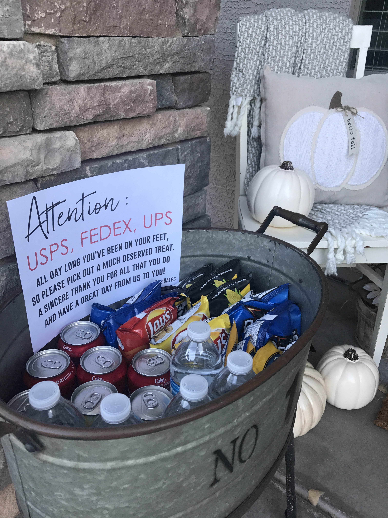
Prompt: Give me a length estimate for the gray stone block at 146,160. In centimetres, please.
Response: 35.9 cm

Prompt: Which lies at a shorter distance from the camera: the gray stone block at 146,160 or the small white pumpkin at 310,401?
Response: the gray stone block

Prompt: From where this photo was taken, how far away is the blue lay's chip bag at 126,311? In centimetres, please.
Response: 98.7 cm

